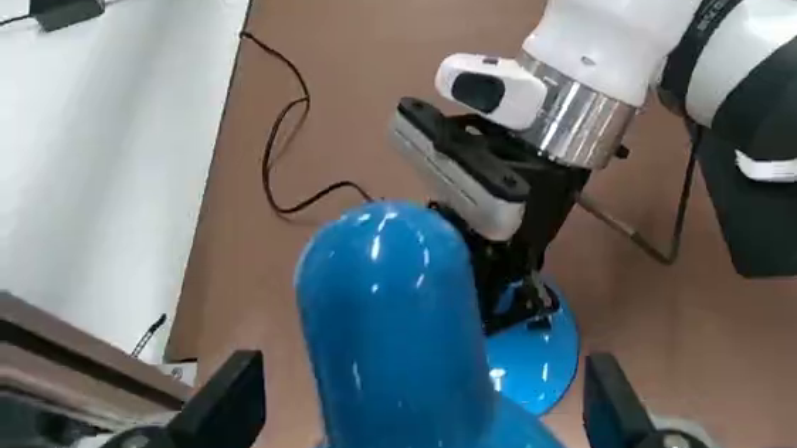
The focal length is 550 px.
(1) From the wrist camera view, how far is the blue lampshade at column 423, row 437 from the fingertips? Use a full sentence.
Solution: Measured from the fingertips, the blue lampshade at column 423, row 437 is 2.0 centimeters away.
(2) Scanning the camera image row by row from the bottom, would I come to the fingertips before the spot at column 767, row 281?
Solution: Yes.
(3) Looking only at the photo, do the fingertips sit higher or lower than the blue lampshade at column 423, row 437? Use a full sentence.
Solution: The fingertips are higher in the photo.
